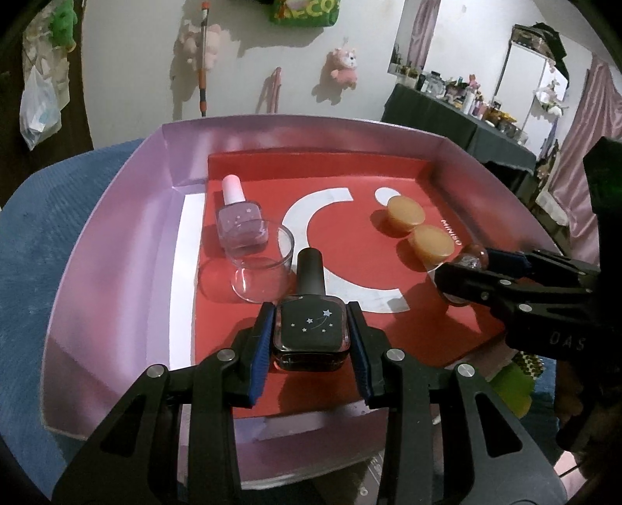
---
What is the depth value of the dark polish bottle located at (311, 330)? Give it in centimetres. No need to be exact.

10 cm

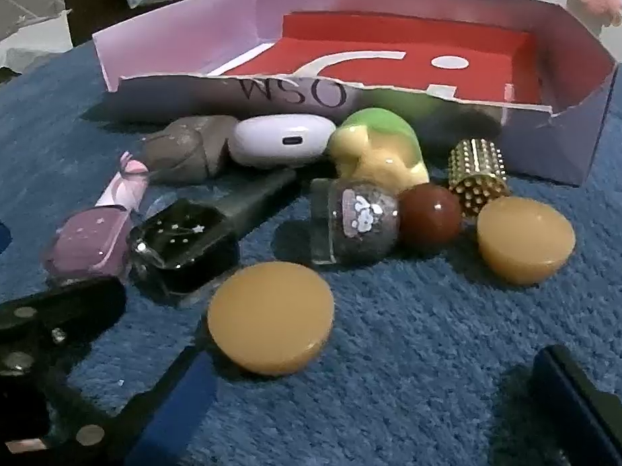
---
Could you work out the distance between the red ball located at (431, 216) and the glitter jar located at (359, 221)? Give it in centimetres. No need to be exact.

3 cm

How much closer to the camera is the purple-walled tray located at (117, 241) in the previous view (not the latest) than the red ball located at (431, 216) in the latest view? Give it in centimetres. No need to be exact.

5 cm

